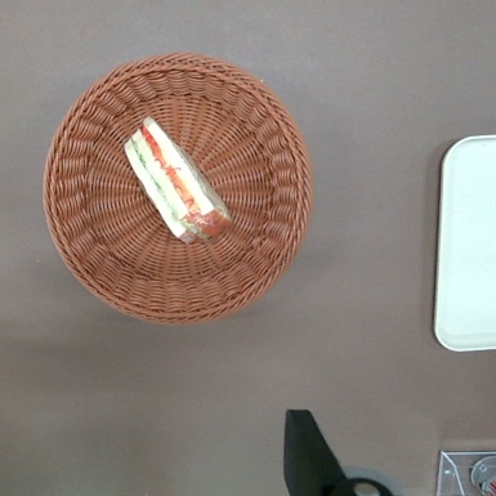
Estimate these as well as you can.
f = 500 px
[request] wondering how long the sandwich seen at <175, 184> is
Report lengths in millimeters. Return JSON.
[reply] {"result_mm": 136}
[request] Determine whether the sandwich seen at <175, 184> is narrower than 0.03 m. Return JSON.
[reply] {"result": false}
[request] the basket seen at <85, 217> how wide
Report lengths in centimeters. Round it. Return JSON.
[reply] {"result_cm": 29}
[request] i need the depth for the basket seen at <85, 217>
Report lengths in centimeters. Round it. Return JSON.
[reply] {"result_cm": 59}
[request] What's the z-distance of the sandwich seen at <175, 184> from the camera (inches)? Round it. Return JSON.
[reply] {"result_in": 19}
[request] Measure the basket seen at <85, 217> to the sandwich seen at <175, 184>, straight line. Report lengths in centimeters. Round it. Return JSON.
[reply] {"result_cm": 15}
